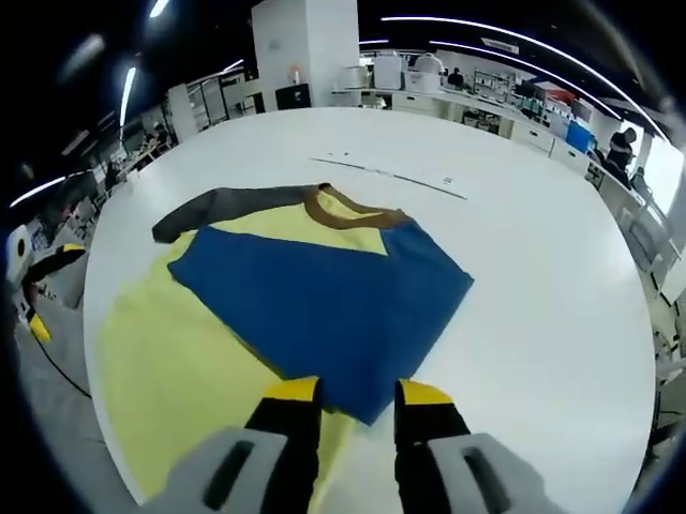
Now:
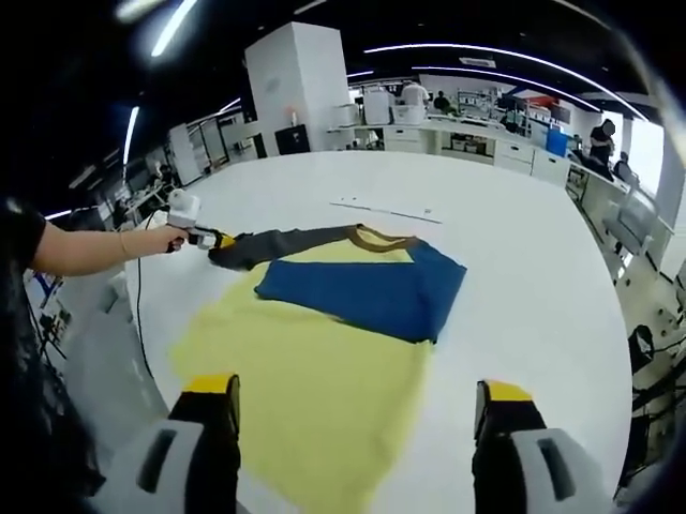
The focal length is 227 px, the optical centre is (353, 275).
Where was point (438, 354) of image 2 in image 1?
hidden
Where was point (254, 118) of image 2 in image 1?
[255, 76]
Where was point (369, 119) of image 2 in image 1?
[378, 83]
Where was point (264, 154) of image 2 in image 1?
[262, 111]
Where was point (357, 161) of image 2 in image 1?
[356, 117]
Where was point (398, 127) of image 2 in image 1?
[409, 94]
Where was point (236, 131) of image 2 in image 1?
[238, 90]
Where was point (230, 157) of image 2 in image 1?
[231, 117]
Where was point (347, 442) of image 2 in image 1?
out of view
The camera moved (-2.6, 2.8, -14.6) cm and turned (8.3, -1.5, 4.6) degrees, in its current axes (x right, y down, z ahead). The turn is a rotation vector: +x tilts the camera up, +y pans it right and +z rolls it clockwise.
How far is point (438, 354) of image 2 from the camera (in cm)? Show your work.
In image 1: hidden, so can't triangulate
Depth by eye ≈ 24.0 cm
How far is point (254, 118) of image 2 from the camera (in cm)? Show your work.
In image 1: (255, 76)
Lens distortion: too large to triangulate
Depth by eye ≈ 251.0 cm
